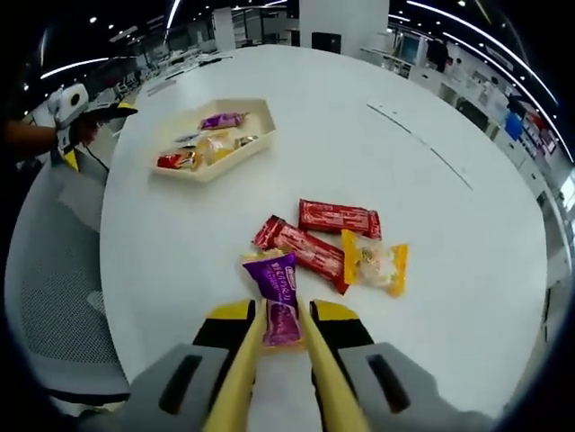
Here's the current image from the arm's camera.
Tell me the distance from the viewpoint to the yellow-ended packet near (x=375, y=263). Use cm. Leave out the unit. 14.3
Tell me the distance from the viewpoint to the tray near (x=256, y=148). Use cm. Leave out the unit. 22.9
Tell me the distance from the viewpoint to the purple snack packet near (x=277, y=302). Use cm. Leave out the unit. 12.5
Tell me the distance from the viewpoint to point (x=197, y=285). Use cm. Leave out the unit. 15.6
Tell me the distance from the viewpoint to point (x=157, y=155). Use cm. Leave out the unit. 23.7
